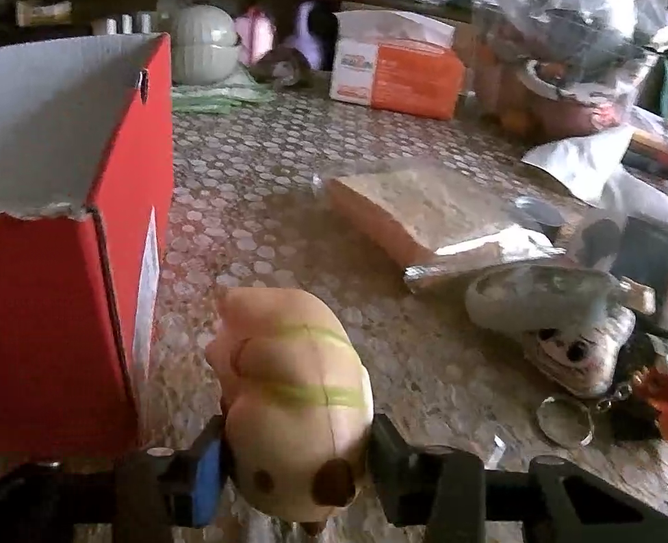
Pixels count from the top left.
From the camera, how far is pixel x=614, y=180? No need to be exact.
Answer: The camera is 32cm from pixel x=614, y=180.
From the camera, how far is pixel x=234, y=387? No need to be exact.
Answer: The camera is 14cm from pixel x=234, y=387.
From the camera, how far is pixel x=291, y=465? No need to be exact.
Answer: The camera is 12cm from pixel x=291, y=465.
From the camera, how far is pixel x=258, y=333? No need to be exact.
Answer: The camera is 14cm from pixel x=258, y=333.
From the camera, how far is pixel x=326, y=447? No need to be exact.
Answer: The camera is 12cm from pixel x=326, y=447.
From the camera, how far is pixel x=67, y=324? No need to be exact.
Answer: The camera is 13cm from pixel x=67, y=324.
